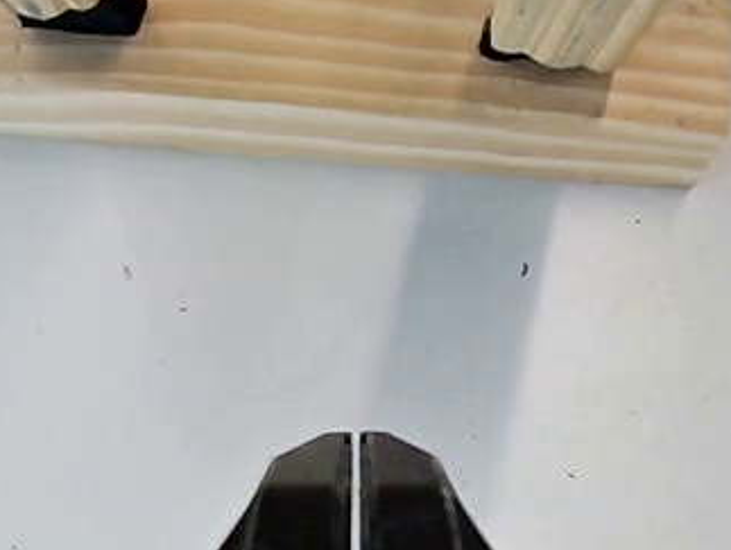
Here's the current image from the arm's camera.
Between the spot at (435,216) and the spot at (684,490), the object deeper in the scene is the spot at (435,216).
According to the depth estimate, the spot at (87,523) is 18.5 centimetres from the camera.
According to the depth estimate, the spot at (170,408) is 19.8 centimetres from the camera.
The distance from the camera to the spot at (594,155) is 21.1 centimetres.
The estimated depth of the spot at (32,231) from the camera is 22.1 centimetres.
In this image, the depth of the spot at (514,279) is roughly 20.9 centimetres.
